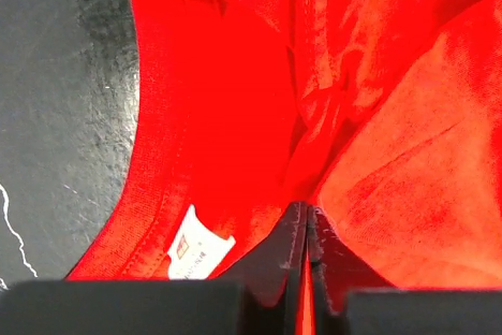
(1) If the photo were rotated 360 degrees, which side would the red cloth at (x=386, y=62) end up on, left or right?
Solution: right
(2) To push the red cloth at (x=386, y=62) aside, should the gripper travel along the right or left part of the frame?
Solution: right
